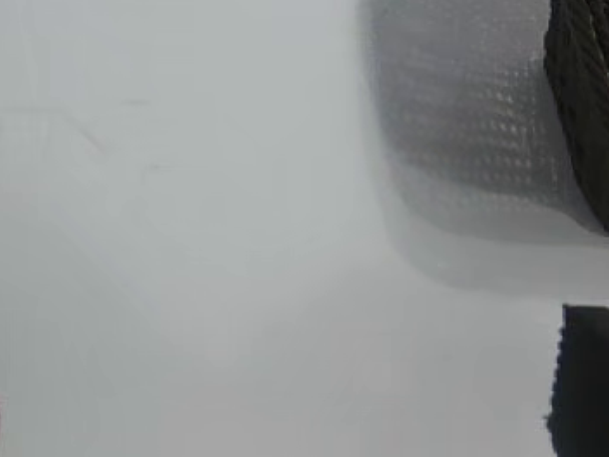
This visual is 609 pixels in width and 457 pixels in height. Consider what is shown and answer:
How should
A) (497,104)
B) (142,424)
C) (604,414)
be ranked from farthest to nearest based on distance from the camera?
(497,104) > (142,424) > (604,414)

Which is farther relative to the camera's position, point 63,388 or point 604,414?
point 63,388

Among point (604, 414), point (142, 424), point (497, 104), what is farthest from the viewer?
point (497, 104)

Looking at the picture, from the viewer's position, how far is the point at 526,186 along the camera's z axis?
17.58 inches

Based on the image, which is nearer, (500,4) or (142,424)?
(142,424)

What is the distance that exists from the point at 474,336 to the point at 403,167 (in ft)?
0.32

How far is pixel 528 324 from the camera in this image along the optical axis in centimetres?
40.2

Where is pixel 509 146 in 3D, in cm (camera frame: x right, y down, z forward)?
(10.5, -4.2, 46.1)

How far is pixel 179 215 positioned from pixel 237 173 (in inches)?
1.47

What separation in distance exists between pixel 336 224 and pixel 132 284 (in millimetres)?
99

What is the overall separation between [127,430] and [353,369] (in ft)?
0.32

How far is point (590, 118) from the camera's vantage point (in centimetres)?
39.3

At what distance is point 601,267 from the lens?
1.387ft

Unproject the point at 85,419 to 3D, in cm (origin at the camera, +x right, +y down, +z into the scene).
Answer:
(-8.7, 7.5, 36.0)

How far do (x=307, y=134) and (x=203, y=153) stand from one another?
5.4 cm

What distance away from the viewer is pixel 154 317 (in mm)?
388

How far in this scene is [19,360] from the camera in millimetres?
371

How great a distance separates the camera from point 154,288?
1.299 feet

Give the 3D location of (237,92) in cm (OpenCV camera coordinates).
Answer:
(-3.5, -7.2, 46.6)

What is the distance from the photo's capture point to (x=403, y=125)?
464 millimetres

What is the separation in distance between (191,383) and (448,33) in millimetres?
255

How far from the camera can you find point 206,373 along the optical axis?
14.80 inches
